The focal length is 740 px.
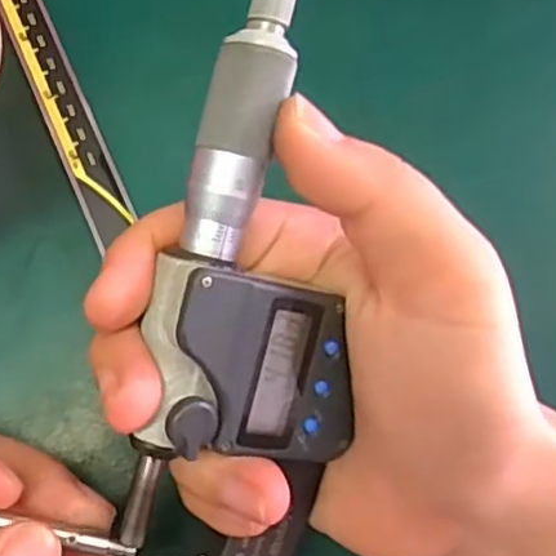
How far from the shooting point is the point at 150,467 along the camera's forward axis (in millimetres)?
177

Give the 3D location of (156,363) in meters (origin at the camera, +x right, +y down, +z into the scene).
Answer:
(-0.028, 0.020, 0.168)

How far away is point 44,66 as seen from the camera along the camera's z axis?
0.26m

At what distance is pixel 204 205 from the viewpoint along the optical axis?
0.17 meters

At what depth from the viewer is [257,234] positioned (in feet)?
0.62

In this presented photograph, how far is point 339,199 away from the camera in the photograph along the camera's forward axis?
167mm

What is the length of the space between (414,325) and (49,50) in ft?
0.56

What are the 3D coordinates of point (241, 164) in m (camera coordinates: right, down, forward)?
(-0.009, -0.025, 0.167)

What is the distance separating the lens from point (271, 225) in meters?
0.19

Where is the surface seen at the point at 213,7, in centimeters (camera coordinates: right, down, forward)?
(-2.5, -10.3, 28.0)

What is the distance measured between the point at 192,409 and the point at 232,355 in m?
0.01

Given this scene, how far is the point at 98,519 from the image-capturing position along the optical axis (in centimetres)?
17.9

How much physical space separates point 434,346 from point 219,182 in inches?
2.29

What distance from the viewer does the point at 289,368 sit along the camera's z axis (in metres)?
0.18

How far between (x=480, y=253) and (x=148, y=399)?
0.08m

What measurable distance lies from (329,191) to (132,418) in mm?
66

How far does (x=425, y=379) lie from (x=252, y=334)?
3.8 centimetres

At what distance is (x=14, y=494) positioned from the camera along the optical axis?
170 mm
